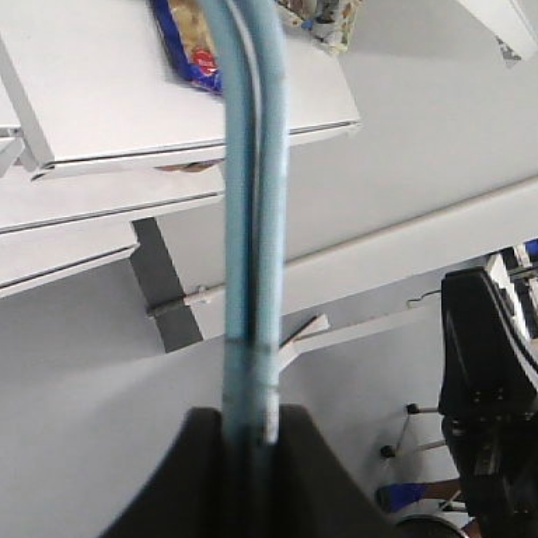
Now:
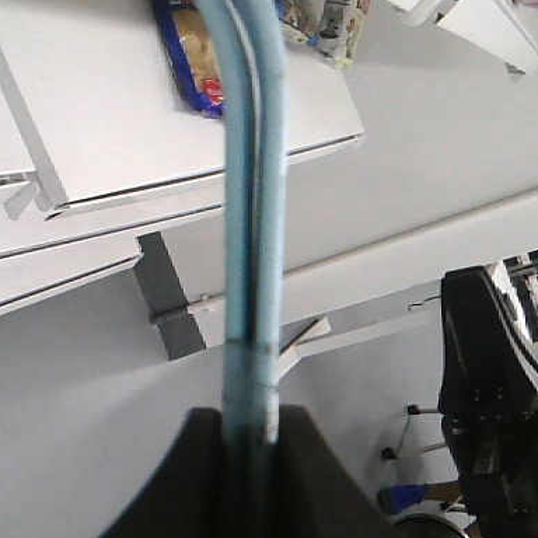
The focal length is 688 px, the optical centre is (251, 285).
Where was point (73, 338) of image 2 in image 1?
[69, 327]
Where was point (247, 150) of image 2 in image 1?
moved
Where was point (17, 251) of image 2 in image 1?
[10, 229]
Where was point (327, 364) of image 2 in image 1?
[325, 360]
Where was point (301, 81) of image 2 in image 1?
[296, 64]
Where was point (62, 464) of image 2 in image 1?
[56, 452]
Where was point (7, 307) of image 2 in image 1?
[2, 292]
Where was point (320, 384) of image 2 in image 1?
[318, 381]
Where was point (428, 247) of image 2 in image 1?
[424, 237]
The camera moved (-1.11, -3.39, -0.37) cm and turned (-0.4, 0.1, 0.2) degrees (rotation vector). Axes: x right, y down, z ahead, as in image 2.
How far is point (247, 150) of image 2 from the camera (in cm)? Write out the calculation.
Same point in image 1: it moved, so can't triangulate
Depth by eye ≈ 11.5 cm
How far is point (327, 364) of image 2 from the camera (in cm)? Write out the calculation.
Same point in image 1: (325, 360)
Lens distortion: small
Without the rotation = (325, 360) rotated by (0.4, -0.1, -0.2) degrees = (324, 355)
Parallax in y = 355 − 364 = -9 px, too small to triangulate
Depth by eye ≈ 253.0 cm
